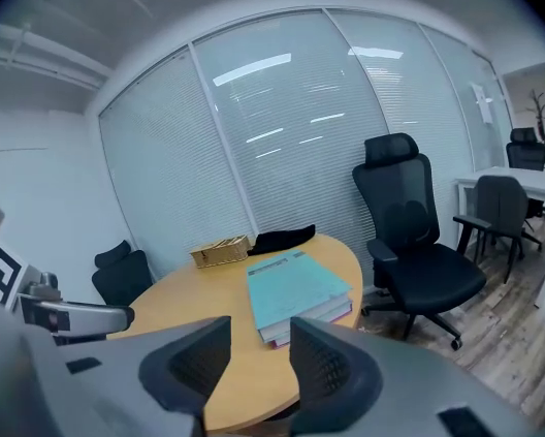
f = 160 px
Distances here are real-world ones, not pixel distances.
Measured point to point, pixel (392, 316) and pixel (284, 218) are 1.033 metres apart.
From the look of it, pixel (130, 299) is 0.816 metres from the camera.
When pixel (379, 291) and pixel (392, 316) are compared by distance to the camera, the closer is pixel (392, 316).
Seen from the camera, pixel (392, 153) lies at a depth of 0.772 metres.
